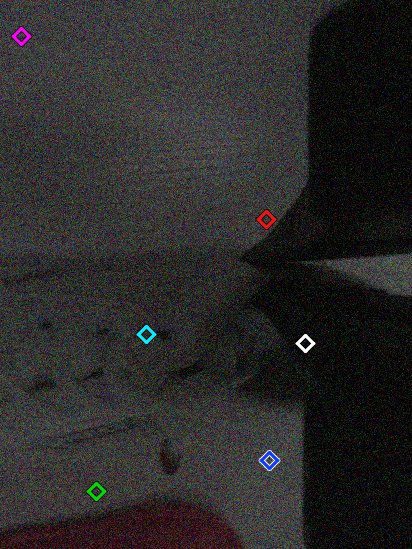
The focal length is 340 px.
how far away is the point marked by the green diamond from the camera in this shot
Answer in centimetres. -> 18.5
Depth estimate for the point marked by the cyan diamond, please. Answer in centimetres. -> 11.0
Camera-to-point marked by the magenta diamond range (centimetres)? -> 15.1
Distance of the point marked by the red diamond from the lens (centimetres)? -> 19.2
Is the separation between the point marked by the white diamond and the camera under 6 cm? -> no
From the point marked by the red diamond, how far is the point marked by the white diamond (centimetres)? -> 12.3
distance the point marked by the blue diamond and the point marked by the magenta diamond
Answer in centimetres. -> 26.5
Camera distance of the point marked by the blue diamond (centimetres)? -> 21.1
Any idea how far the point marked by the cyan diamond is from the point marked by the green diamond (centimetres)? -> 13.4
